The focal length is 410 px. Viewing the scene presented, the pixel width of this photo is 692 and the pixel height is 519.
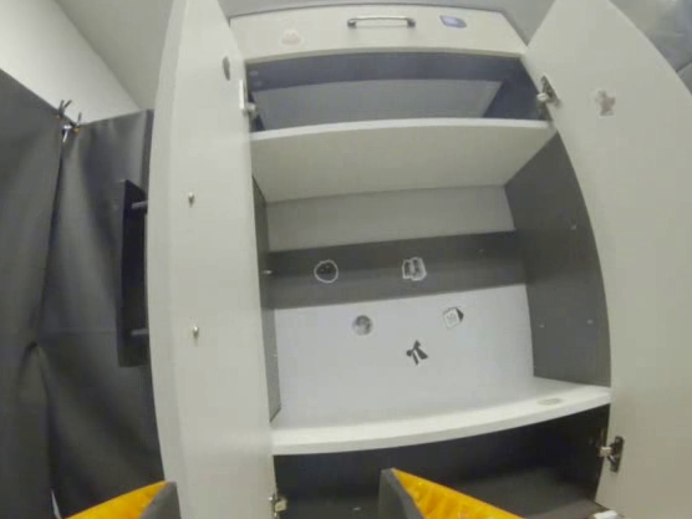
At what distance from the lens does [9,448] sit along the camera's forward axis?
64.0cm

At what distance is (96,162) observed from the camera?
4.090ft

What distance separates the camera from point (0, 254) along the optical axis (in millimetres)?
817

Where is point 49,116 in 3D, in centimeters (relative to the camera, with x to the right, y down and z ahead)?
(-109.2, -65.8, 111.8)

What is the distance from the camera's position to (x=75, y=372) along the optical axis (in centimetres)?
99.9

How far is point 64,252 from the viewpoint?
43.58 inches

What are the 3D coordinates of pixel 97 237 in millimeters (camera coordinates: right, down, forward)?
(-845, -101, 1176)

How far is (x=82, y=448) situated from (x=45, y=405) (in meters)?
0.21

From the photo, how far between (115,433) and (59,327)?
429 mm

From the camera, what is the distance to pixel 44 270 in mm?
1005

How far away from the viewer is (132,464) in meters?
0.93

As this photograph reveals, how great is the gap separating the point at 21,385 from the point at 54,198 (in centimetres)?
75.9

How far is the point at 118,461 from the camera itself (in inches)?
36.37

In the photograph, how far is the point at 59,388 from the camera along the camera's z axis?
0.92 m

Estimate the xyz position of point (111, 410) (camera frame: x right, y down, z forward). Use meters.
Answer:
(-0.703, 0.524, 0.981)

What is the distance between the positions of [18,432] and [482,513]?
1.16 meters

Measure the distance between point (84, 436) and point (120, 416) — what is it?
0.15m
